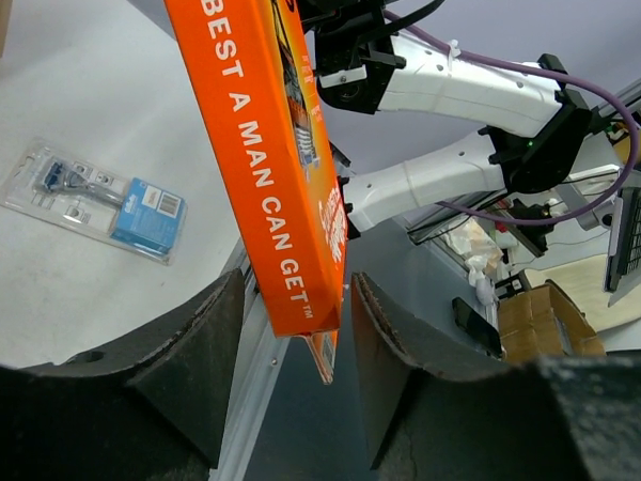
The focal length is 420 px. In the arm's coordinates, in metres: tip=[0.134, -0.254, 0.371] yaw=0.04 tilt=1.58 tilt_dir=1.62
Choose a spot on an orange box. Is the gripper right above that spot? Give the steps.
Orange box: pixel (235, 20)
Spot straight below the gripper: (298, 277)
Error right in the image ≈ -0.058 m
Error up in the image ≈ 0.031 m
Image right, in the arm's axes = (cos(yaw), sin(yaw)) = (cos(0.04), sin(0.04)) = (0.999, 0.040)
Image up, in the arm's axes = (-sin(yaw), cos(yaw)) = (-0.040, 0.999)
Move = error right × image right + error up × image up = -0.058 × (0.999, 0.040) + 0.031 × (-0.040, 0.999) = (-0.059, 0.029) m
New position = tip + move = (0.134, -0.254) + (-0.059, 0.029) = (0.075, -0.225) m
Distance to move = √((-0.059)² + 0.029²) = 0.066 m
Lined up (within 0.02 m)? 0.066 ≥ 0.02, so no
